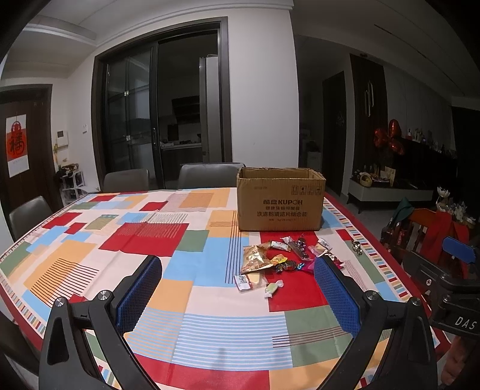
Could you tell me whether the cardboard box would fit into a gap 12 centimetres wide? No
